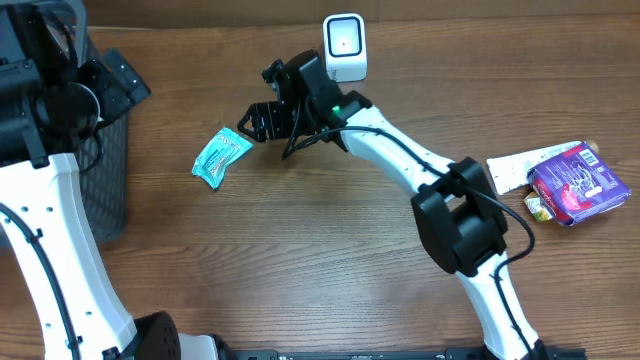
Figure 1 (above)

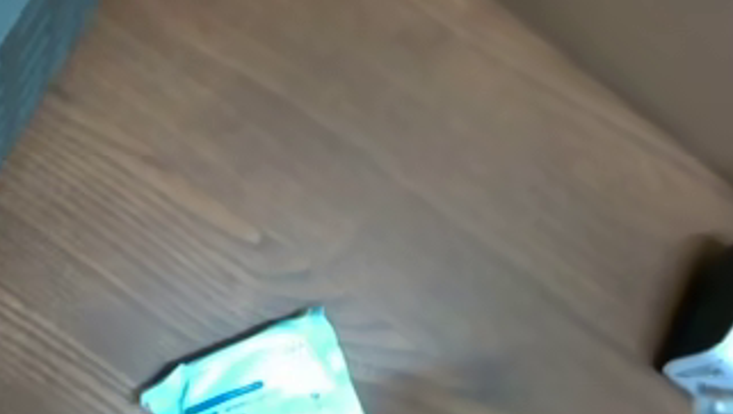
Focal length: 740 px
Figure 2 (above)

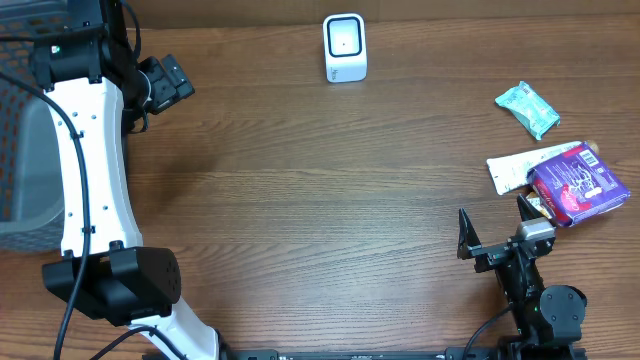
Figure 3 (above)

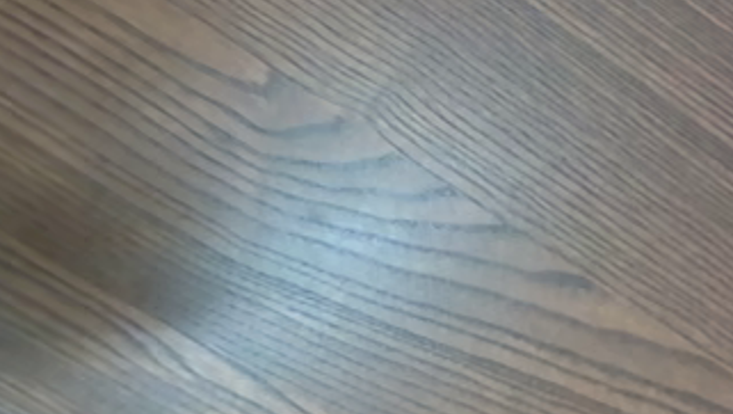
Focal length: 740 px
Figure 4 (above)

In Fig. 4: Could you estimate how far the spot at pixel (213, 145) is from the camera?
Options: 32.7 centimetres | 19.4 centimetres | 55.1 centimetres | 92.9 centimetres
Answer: 32.7 centimetres
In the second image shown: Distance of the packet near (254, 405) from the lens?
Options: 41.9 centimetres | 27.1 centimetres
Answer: 41.9 centimetres
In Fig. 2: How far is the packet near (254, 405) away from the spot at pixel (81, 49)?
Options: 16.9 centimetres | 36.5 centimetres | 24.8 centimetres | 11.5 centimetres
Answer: 24.8 centimetres
